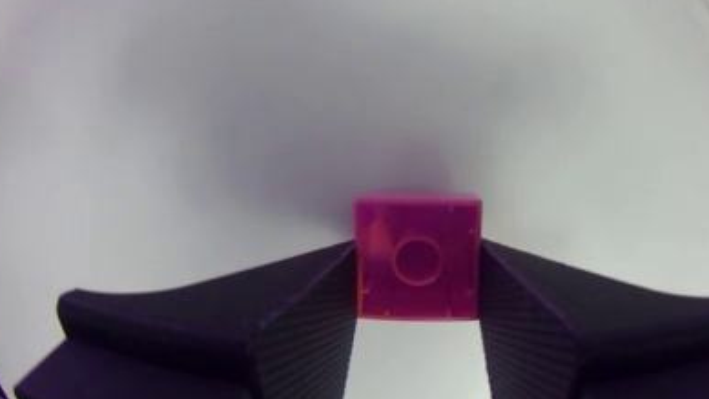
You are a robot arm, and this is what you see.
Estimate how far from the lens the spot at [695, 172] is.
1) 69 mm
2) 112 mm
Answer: 2
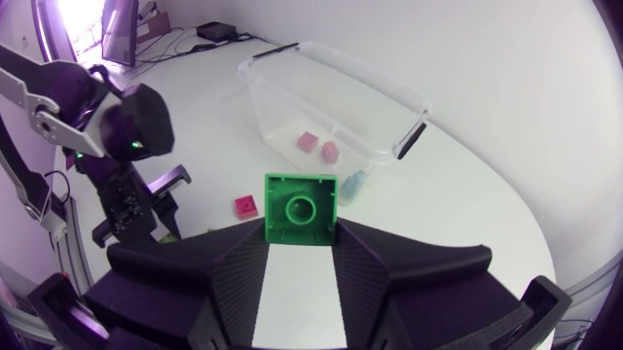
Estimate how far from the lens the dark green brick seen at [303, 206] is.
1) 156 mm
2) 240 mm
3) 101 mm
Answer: 3
